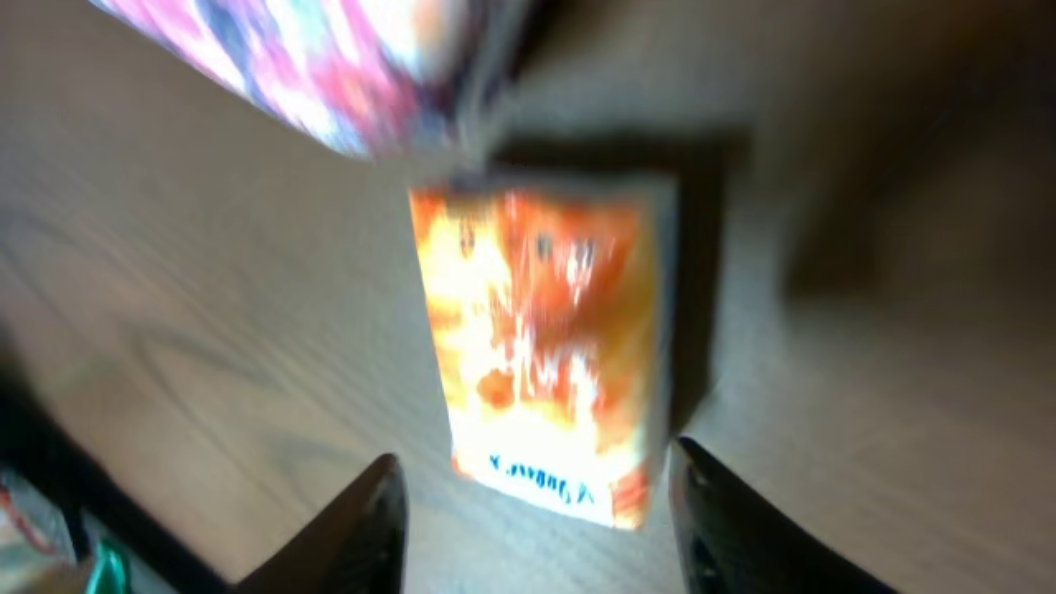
the bar wrapper near (548, 249) camera distance = 94 mm
breadth of the bar wrapper near (548, 249) = 49 mm
